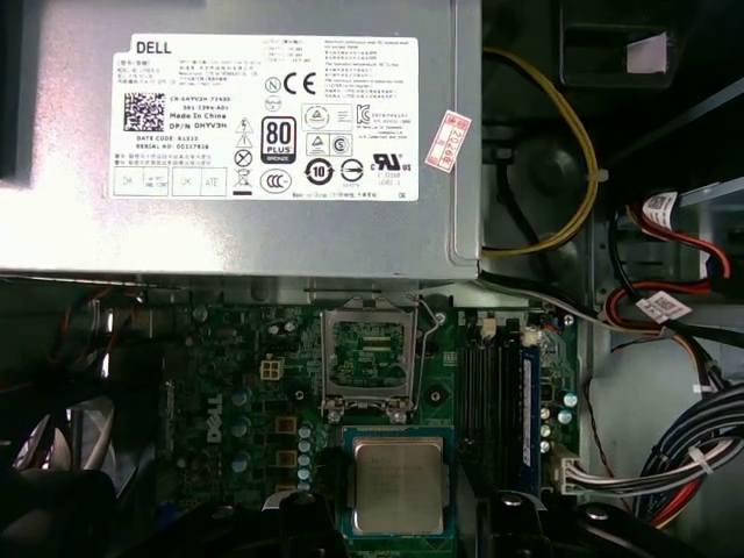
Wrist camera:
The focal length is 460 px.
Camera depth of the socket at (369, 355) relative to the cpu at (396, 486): farther.
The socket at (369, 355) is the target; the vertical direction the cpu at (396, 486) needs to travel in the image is up.
